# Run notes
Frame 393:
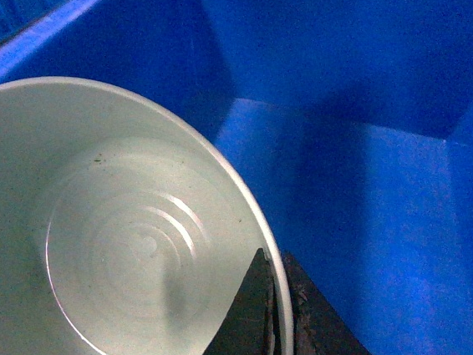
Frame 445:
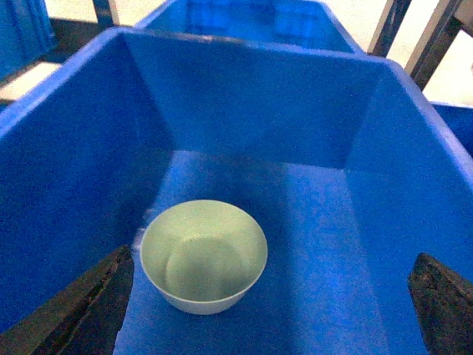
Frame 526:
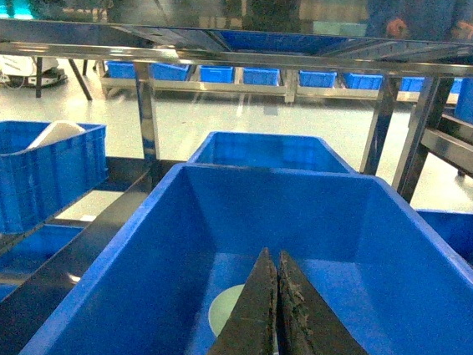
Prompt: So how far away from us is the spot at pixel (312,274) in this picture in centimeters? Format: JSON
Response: {"result_cm": 57.9}

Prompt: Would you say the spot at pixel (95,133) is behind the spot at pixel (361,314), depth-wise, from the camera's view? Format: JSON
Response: {"result": true}

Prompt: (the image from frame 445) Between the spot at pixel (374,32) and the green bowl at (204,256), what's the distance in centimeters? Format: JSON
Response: {"result_cm": 67.8}

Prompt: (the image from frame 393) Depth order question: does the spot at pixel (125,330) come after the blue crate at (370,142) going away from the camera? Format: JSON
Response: {"result": false}

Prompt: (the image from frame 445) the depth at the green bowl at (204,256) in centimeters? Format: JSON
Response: {"result_cm": 37.0}

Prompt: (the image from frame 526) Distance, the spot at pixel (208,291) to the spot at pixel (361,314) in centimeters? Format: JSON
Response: {"result_cm": 23.4}

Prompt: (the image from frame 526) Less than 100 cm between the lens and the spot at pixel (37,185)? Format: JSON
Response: {"result": true}

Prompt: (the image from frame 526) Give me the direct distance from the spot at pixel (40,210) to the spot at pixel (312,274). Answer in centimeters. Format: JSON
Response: {"result_cm": 57.0}

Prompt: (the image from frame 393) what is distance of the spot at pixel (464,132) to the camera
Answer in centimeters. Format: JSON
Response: {"result_cm": 35.9}

